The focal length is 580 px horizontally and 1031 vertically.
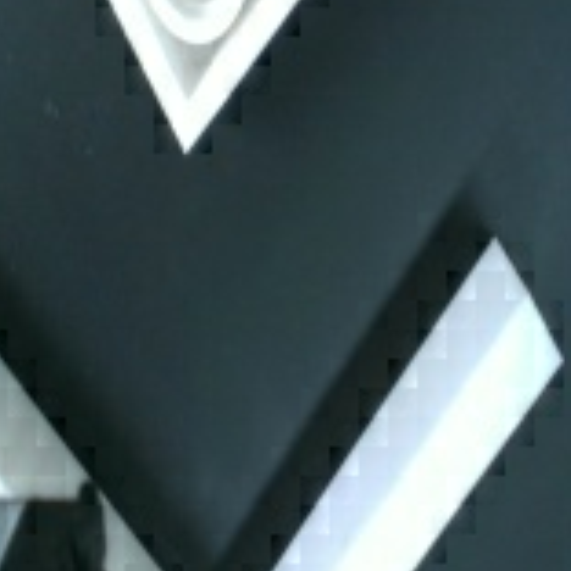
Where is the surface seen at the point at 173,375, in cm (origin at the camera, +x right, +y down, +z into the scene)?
(-4.3, 1.9, 22.5)

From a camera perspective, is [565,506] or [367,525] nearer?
[367,525]

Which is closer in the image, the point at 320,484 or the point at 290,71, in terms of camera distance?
the point at 290,71

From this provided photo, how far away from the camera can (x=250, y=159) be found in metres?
0.21

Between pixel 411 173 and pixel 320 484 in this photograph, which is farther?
pixel 320 484

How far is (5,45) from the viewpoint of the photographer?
0.643ft

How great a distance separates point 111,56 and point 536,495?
7.74 inches

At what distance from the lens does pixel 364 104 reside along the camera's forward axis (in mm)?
205

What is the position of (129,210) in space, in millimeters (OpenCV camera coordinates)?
(-56, -15, 210)

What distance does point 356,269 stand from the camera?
218 millimetres

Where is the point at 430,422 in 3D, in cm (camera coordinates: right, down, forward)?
(5.1, 2.7, 20.4)

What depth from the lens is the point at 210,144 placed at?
0.21m

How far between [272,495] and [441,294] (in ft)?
0.27

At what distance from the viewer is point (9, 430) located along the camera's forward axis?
0.688ft

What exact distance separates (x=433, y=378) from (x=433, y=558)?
6.1cm

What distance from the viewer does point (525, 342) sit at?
0.643 feet

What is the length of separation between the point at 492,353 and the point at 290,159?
0.08 metres

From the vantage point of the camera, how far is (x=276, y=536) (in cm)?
24.3

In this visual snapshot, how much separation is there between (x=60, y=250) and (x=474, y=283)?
0.15 m

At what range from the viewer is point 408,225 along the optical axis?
216 millimetres

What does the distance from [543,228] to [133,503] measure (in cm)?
17.2
